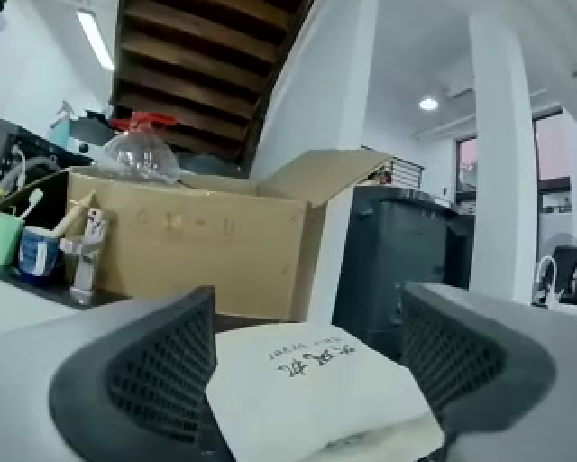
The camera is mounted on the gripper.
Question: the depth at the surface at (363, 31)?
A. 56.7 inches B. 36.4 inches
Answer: B

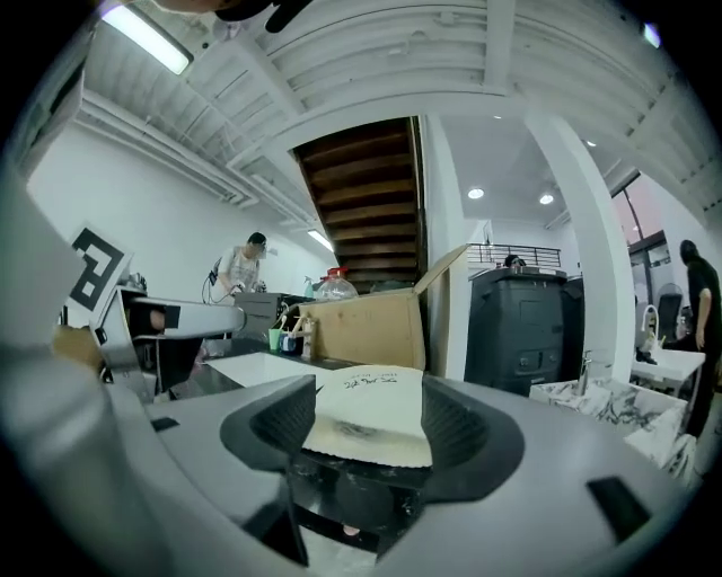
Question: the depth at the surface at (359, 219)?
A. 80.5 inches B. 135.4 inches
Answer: A

